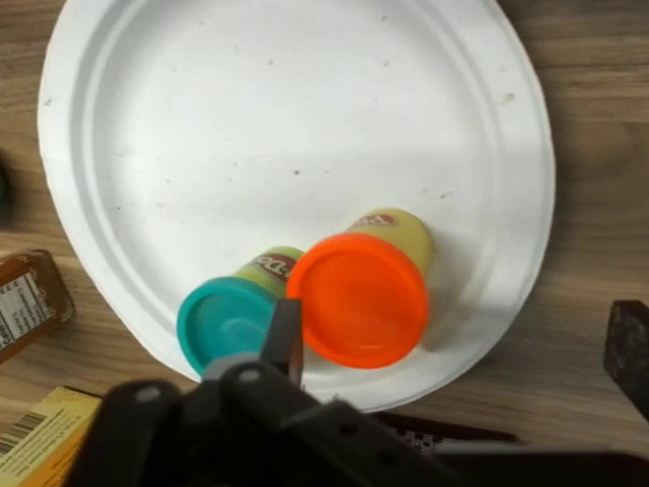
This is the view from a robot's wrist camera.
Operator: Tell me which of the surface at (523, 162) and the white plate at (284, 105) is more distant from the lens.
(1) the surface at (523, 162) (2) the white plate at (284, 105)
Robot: (2) the white plate at (284, 105)
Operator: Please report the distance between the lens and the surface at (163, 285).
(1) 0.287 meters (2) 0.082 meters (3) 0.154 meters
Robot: (1) 0.287 meters
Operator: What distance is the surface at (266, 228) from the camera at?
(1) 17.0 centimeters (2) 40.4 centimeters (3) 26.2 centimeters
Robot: (3) 26.2 centimeters
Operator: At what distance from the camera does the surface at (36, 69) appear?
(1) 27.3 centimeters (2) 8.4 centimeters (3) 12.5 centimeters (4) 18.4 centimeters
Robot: (1) 27.3 centimeters
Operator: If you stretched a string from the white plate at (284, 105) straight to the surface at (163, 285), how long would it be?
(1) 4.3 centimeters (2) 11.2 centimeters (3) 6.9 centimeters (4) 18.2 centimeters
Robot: (2) 11.2 centimeters
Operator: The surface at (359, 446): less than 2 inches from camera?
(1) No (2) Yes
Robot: (1) No
